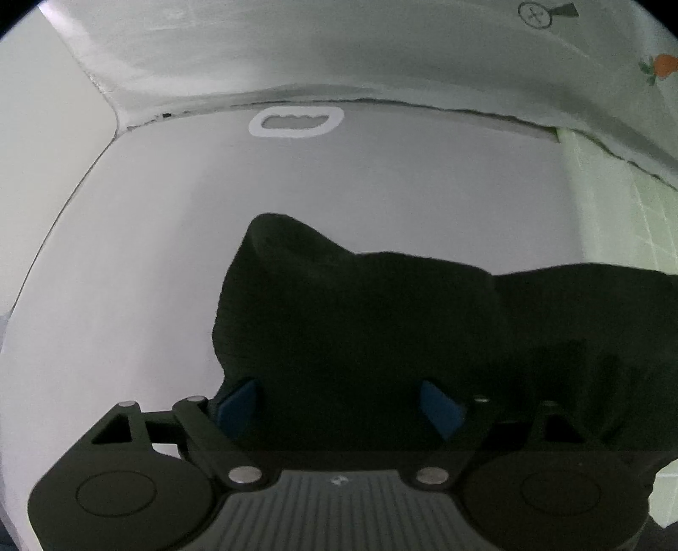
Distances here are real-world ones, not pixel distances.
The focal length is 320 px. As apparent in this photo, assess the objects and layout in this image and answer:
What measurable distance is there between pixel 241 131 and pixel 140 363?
235 mm

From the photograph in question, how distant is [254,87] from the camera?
0.284 m

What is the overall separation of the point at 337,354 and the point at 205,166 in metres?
0.231

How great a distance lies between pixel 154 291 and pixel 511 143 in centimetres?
31.0

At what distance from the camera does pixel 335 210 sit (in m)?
0.206

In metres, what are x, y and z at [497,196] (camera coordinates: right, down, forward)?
(0.104, -0.069, 0.195)

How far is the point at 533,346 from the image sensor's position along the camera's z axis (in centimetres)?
13.9

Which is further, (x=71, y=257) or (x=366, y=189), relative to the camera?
(x=71, y=257)

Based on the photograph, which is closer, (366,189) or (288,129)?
(366,189)

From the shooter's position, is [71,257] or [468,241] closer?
[468,241]

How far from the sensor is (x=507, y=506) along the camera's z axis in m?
0.045

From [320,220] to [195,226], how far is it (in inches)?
4.19

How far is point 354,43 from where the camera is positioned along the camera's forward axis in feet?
0.705

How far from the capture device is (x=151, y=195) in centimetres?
26.9

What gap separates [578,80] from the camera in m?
0.166

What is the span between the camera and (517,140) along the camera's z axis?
0.222 metres

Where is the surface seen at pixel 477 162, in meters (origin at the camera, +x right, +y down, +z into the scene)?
(0.098, -0.100, 0.211)

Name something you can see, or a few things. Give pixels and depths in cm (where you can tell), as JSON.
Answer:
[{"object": "black cloth", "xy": [382, 331], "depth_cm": 15.2}, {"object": "white oval ring", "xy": [297, 123]}, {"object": "grey sheet", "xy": [297, 51], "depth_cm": 23.5}]
